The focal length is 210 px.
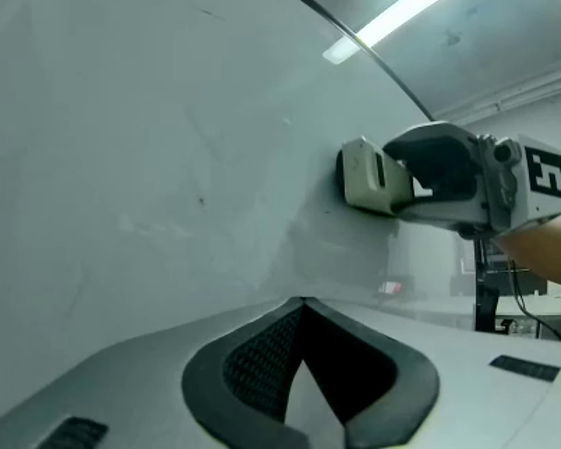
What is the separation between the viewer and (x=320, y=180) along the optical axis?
16.6cm

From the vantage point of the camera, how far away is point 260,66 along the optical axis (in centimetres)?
14.0

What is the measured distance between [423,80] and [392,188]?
2277 millimetres

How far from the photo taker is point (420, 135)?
0.535 feet

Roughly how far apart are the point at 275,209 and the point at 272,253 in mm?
28

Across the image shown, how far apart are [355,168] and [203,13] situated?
0.176 metres

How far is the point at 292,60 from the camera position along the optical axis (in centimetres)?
16.2

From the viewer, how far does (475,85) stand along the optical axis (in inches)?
51.28

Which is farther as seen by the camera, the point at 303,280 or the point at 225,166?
the point at 303,280

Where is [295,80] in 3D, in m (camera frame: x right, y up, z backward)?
(0.011, 0.129, -0.161)

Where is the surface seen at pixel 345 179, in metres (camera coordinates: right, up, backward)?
(0.052, 0.036, -0.159)

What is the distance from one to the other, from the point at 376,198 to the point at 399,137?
71 mm

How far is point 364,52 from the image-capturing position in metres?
0.255

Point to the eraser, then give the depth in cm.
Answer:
[366, 179], 14.5 cm

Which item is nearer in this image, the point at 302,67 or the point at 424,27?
the point at 302,67

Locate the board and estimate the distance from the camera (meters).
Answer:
(105, 142), 0.085 meters

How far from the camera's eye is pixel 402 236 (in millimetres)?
241

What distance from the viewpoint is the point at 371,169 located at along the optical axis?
146 mm

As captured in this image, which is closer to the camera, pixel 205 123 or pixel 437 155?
pixel 205 123
